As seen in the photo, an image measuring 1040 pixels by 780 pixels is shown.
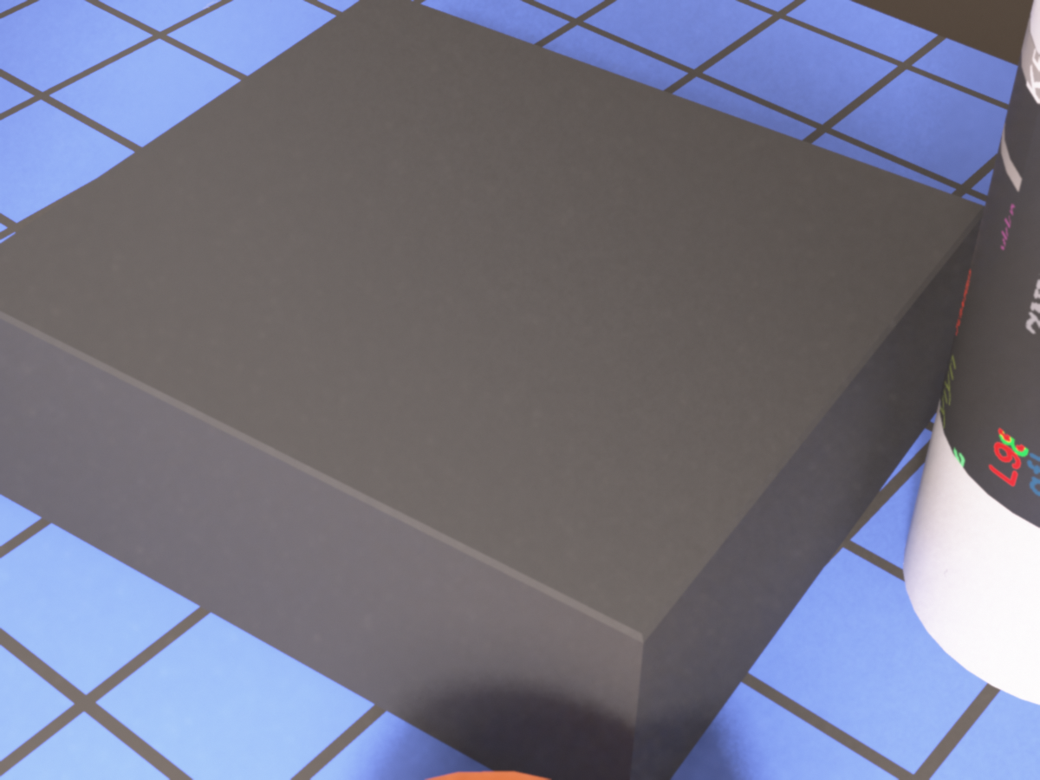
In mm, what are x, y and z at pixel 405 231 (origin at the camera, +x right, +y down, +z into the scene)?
(-21, -29, 325)

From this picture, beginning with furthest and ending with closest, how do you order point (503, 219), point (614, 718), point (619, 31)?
point (619, 31)
point (503, 219)
point (614, 718)

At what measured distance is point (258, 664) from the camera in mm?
315

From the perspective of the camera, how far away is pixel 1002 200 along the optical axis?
0.27 metres

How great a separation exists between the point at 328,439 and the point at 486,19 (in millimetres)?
228

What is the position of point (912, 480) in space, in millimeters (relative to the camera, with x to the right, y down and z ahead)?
(78, 18, 352)

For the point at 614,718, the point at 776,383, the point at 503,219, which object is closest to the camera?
the point at 614,718

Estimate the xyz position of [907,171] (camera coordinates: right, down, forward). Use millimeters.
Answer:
(95, -53, 433)

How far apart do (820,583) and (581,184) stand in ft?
0.29

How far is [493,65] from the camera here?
1.208ft

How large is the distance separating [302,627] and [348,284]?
6.0 cm

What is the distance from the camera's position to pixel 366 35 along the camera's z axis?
0.38 metres

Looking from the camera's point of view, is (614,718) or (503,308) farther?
(503,308)

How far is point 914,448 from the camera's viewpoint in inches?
14.15

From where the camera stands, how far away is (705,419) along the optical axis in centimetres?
28.8

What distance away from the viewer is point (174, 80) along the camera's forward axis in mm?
457

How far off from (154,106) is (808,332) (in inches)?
8.29

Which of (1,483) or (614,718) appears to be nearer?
(614,718)

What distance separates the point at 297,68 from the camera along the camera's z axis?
0.37 m

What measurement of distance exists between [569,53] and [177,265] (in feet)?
0.60

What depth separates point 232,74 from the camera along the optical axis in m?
0.46
